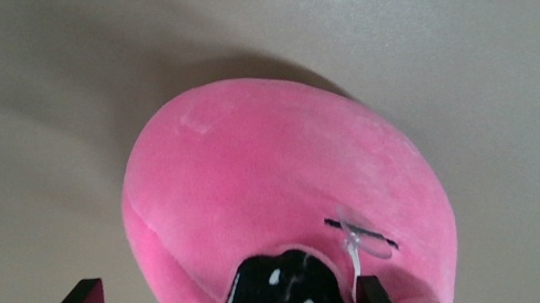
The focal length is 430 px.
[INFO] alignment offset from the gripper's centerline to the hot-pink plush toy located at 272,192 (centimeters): right: 1.7, up: 3.0
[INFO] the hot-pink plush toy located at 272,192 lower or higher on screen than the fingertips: higher
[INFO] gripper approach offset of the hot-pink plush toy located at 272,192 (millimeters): 22
